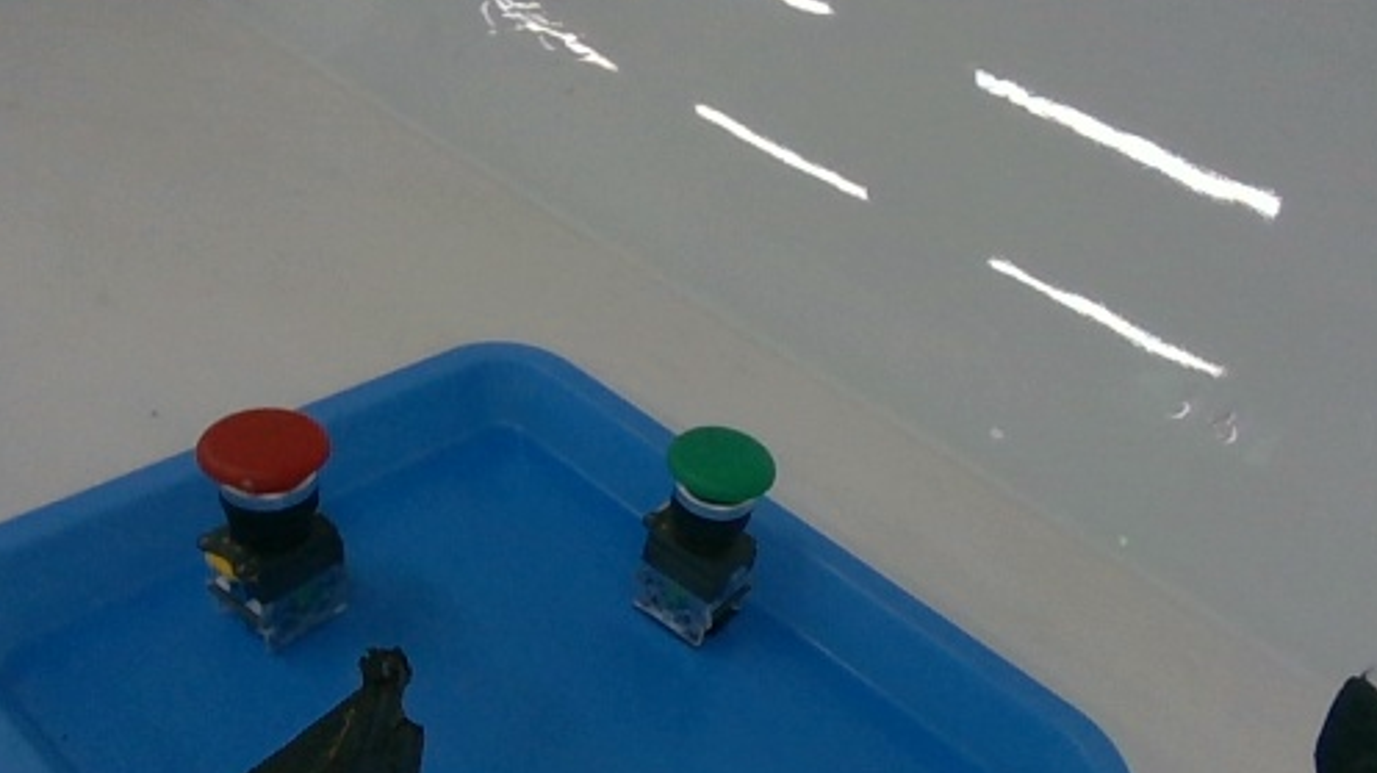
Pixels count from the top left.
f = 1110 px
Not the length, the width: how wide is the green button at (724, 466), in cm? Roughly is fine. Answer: 4
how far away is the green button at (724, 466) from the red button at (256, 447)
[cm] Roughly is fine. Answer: 15
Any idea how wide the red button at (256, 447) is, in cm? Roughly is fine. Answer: 4
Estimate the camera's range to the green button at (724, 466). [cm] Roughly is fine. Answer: 38
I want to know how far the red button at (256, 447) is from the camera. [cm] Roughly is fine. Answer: 34
